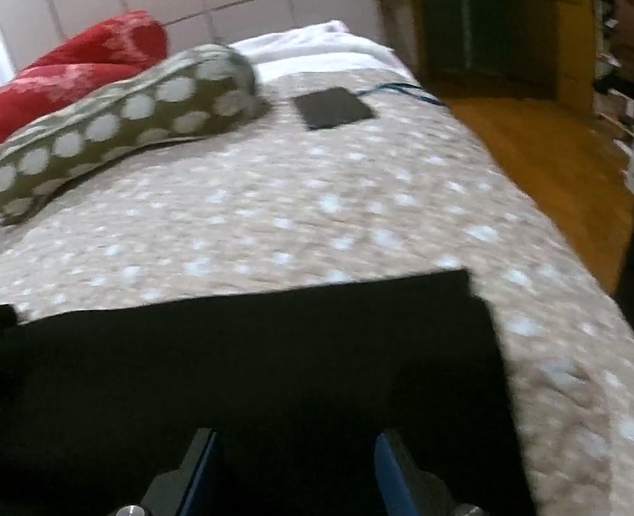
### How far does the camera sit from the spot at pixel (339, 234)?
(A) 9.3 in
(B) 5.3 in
A

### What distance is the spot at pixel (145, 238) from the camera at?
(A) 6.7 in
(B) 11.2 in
B

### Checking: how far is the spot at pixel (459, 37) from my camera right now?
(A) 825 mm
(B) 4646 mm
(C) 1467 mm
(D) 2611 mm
D

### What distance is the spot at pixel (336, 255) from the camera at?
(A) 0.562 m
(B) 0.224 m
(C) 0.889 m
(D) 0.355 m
B

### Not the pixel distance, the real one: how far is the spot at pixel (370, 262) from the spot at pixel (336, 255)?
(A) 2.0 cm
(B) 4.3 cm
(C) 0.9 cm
A

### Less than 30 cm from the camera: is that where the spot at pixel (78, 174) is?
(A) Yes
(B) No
B

